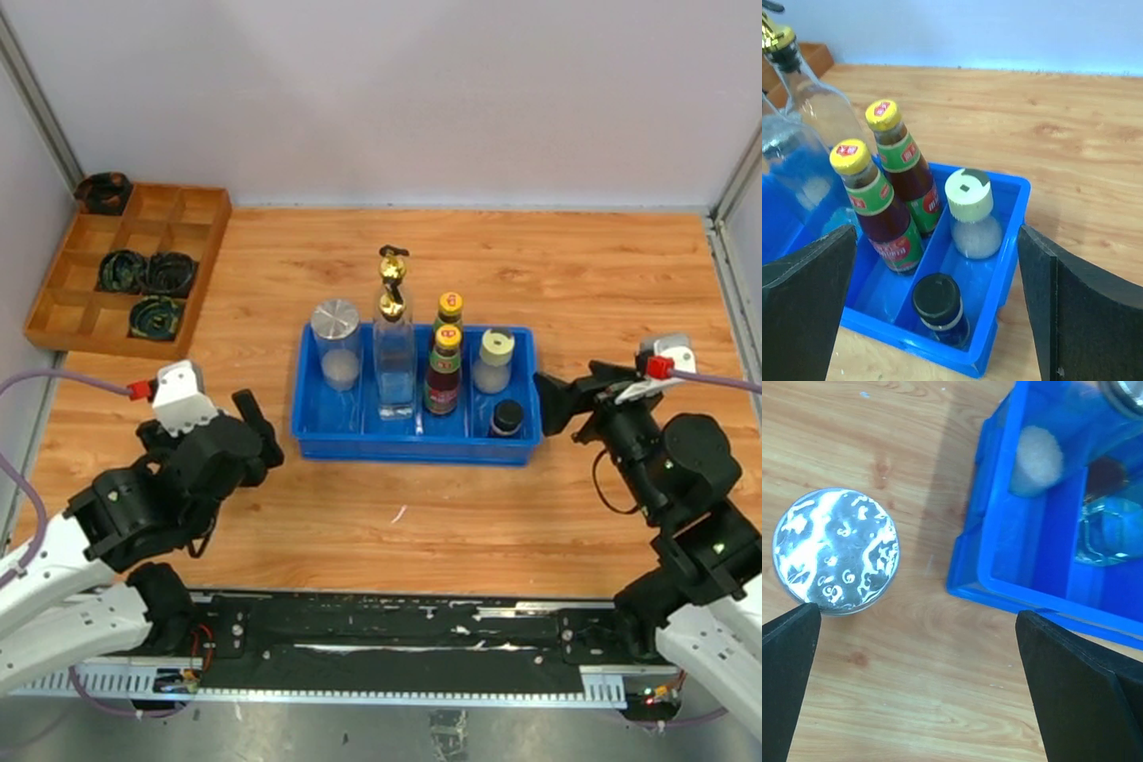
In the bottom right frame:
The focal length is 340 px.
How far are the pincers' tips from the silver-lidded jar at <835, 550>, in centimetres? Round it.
5 cm

